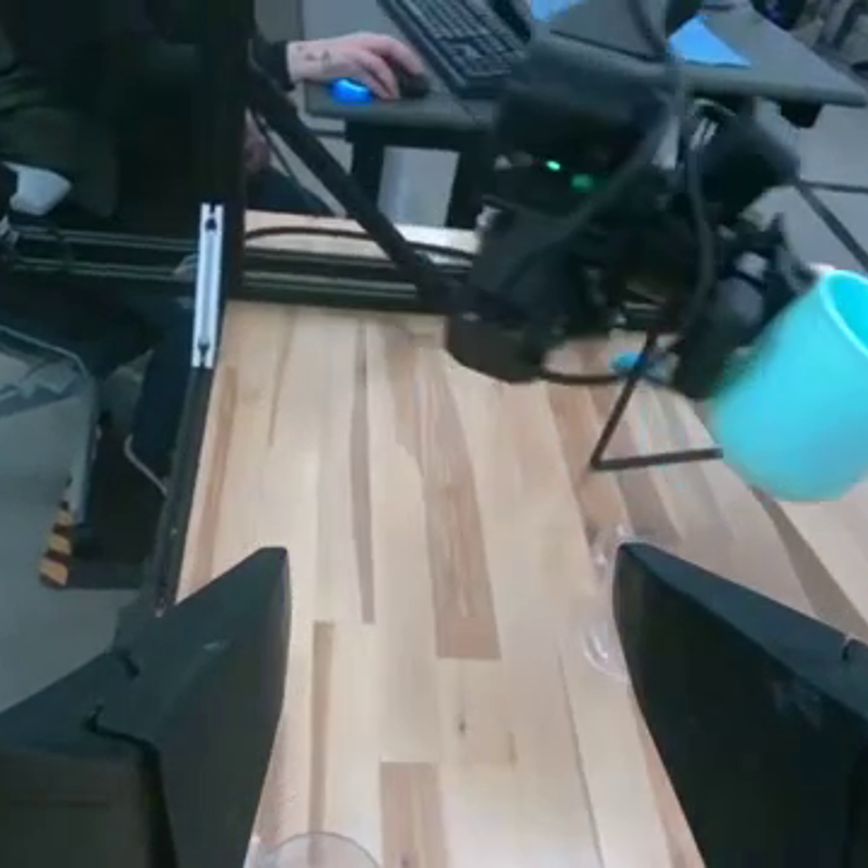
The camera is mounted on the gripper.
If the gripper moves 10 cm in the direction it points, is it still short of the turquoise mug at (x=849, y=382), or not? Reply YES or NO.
YES
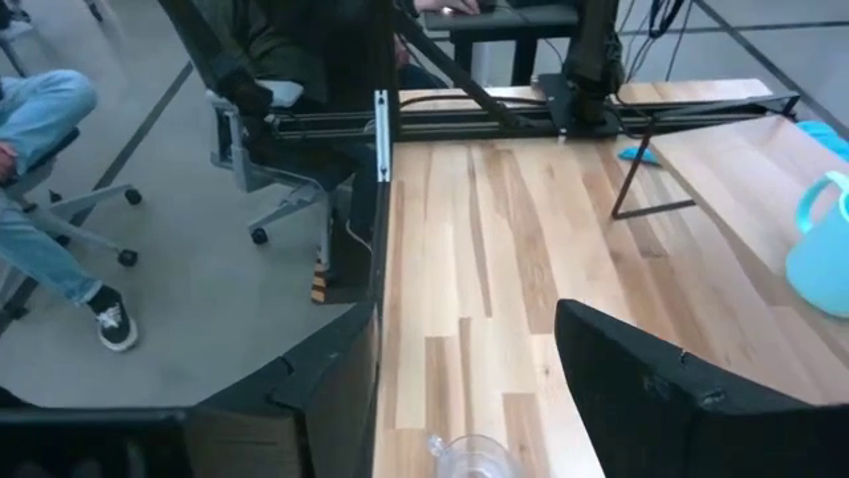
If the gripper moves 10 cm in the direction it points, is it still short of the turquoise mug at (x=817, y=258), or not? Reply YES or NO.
YES
